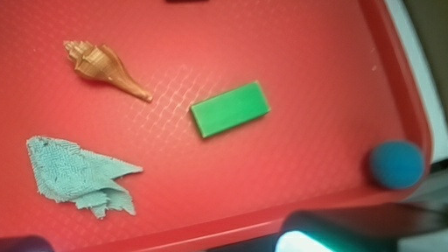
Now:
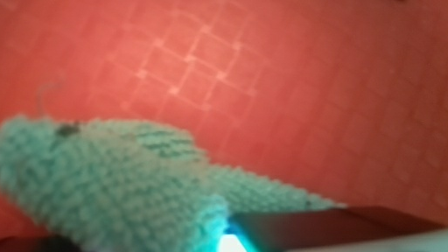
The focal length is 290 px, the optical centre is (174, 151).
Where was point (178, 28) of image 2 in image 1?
[77, 111]
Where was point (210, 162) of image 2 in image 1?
[80, 149]
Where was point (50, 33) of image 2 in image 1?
[44, 109]
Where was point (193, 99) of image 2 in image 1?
[78, 130]
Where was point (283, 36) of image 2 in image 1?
[106, 115]
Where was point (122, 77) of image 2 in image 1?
[60, 122]
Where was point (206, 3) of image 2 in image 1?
[85, 104]
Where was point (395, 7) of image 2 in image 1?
[145, 106]
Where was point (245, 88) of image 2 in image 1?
[92, 128]
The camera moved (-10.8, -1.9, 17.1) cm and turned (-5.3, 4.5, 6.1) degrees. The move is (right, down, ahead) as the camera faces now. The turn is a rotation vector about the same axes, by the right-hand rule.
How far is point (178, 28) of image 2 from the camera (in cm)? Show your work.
Same point in image 1: (77, 111)
Lens distortion: small
With the camera's turn undone = (77, 111) rotated by (5.3, -4.5, -6.1) degrees = (44, 94)
Disparity in x = 44 - 178 = -134 px
Pixels from centre = 44 - 174 = -130 px
Depth = (focal length * move right - pixels from centre * move ahead) / disparity = (290 * (-10.8) - (-130) * 17.1) / (-134) = (-3132 - (-2223)) / (-134) = -909 / (-134) = 6.8 cm
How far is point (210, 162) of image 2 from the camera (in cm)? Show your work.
Same point in image 1: (80, 149)
Lens distortion: small
With the camera's turn undone = (80, 149) rotated by (5.3, -4.5, -6.1) degrees = (53, 133)
Disparity in x = 53 - 210 = -157 px
Pixels from centre = 53 - 174 = -121 px
Depth = (focal length * move right - pixels from centre * move ahead) / disparity = (290 * (-10.8) - (-121) * 17.1) / (-157) = (-3132 - (-2069.1)) / (-157) = -1062.9 / (-157) = 6.8 cm
